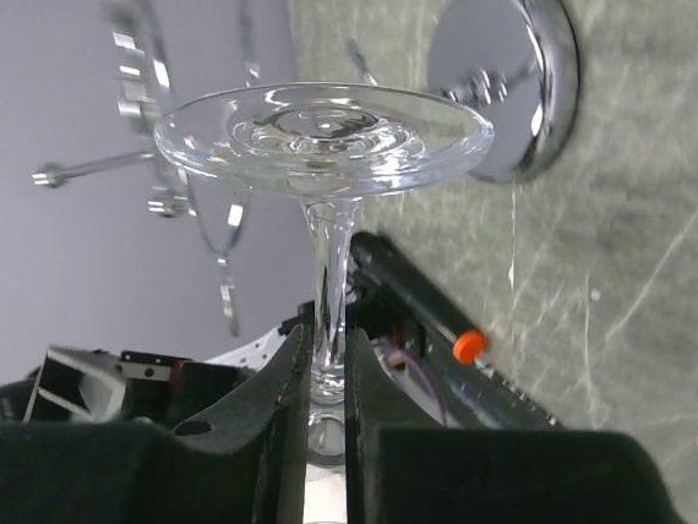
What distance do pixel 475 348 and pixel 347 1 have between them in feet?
1.354

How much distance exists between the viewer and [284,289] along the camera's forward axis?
951mm

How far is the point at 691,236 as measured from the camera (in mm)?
261

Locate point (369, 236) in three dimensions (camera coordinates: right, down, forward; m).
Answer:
(0.026, -0.032, 0.628)

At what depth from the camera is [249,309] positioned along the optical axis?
3.058 feet

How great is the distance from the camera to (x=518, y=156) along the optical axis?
345 millimetres

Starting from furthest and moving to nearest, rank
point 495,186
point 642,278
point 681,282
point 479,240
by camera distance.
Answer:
point 479,240 > point 495,186 > point 642,278 > point 681,282

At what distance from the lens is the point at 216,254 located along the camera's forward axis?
86.8cm

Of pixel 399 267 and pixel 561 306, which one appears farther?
pixel 399 267

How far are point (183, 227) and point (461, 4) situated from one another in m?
0.611

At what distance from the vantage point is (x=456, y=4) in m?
0.364

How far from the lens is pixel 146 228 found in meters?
0.804

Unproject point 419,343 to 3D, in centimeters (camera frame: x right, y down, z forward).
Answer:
(8.9, 10.3, 61.0)

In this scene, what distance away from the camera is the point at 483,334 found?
483 mm

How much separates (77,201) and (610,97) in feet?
2.441

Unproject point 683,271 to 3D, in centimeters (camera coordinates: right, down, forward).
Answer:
(18.9, 0.5, 26.9)

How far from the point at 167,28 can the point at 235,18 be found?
0.341 feet

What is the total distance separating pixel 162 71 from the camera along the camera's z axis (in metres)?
0.733

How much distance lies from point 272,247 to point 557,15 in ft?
2.232

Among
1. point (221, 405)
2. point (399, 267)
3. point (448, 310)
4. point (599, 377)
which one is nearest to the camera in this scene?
point (221, 405)

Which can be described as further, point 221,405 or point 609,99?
point 609,99

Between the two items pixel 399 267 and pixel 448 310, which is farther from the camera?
pixel 399 267

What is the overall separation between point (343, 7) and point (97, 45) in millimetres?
378
